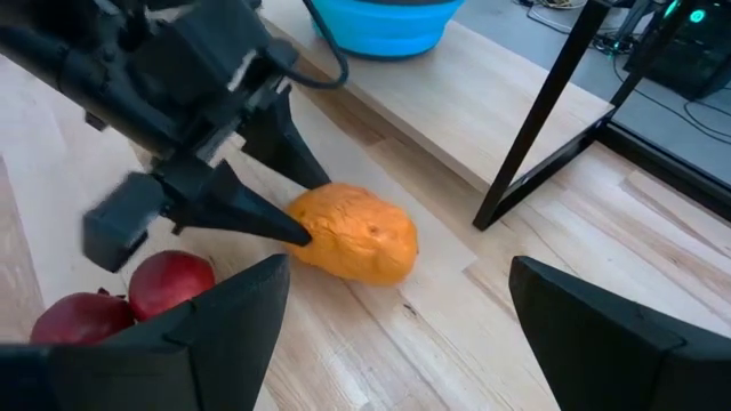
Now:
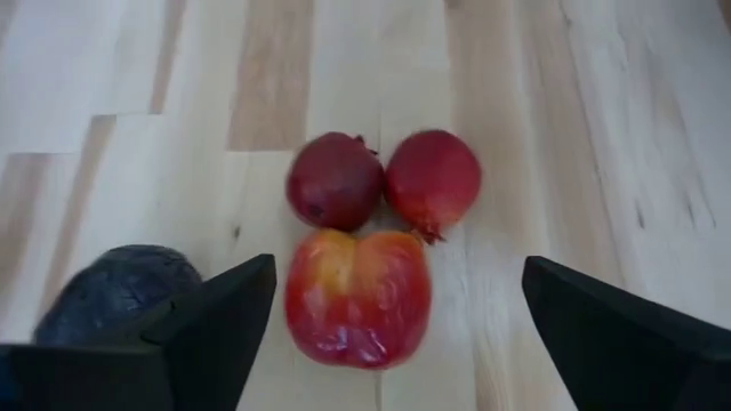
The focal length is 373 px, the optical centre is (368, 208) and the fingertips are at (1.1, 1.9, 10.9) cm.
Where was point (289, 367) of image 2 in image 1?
out of view
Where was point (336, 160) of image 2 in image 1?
[77, 311]
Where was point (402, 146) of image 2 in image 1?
[136, 277]
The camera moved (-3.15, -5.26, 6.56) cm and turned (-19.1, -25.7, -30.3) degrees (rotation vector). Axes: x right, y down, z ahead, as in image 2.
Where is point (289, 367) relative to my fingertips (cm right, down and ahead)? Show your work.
Same point in image 1: out of view, so can't triangulate
Depth by eye ≈ 17.4 cm
Right of the camera = (x - centre x) · depth / focal length = (289 - 368) · 17.4 / 373 = -3.7 cm
Down from the camera = (y - centre y) · depth / focal length = (367 - 208) · 17.4 / 373 = 7.4 cm
From the fingertips = (right, down, depth) - fingertips = (-3.7, 7.4, 17.4) - (1.1, 1.9, 10.9) = (-4.8, 5.5, 6.5) cm
Between the fingers? no
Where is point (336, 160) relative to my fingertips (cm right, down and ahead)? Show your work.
Same point in image 1: (77, 311)
Lens distortion: small
Corrected for the turn = (77, 311) rotated by (19.1, 25.7, 30.3) degrees = (299, 88)
Parallax in y = 88 - 160 = -72 px
Pixels from centre = 88 - 208 = -120 px
Depth = (focal length · move down - pixels from centre · move ahead) / parallax = (373 · (-5.26) - (-120) · 6.56) / (-72) = (-1961.98 - (-787.2)) / (-72) = -1174.78 / (-72) = 16.3 cm
Right of the camera = (x - centre x) · depth / focal length = (336 - 368) · 16.3 / 373 = -1.4 cm
Down from the camera = (y - centre y) · depth / focal length = (160 - 208) · 16.3 / 373 = -2.1 cm
From the fingertips = (right, down, depth) - fingertips = (-1.4, -2.1, 16.3) - (1.1, 1.9, 10.9) = (-2.5, -4.0, 5.4) cm
Between the fingers? no
